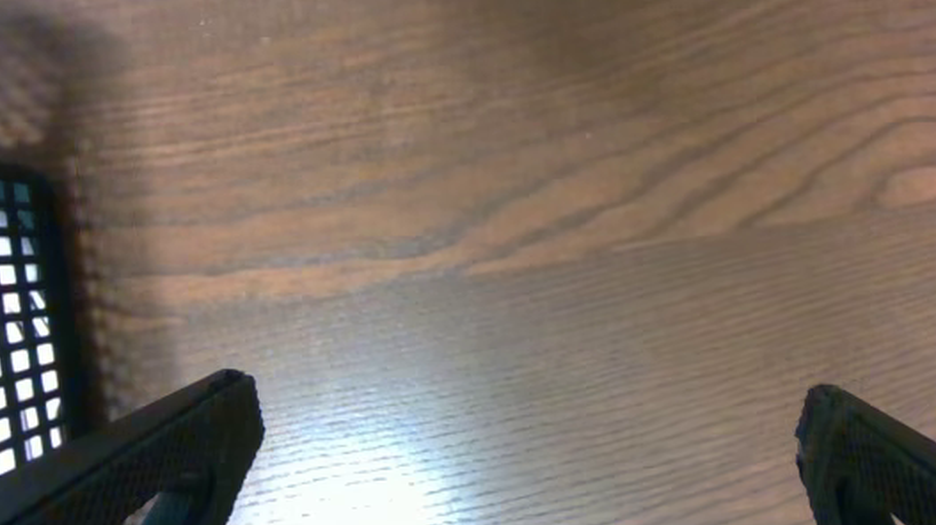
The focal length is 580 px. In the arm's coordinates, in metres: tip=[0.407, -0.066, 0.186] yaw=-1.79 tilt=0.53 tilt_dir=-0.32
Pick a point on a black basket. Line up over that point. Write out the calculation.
Black basket: pixel (22, 371)
Spot straight below the gripper: (503, 318)
Error right in the picture ≈ -0.205 m
Error up in the picture ≈ -0.020 m
Picture right, in the arm's axes = (cos(yaw), sin(yaw)) = (cos(-1.79), sin(-1.79)) = (-0.217, -0.976)
Picture up, in the arm's axes = (-sin(yaw), cos(yaw)) = (0.976, -0.217)
Move = error right × picture right + error up × picture up = -0.205 × (-0.217, -0.976) + (-0.020) × (0.976, -0.217) = (0.025, 0.204) m
Goal = tip + move = (0.407, -0.066) + (0.025, 0.204) = (0.432, 0.138) m
Length of the move = √(0.025² + 0.204²) = 0.206 m
Already lined up (within 0.02 m)? 0.206 ≥ 0.02, so no
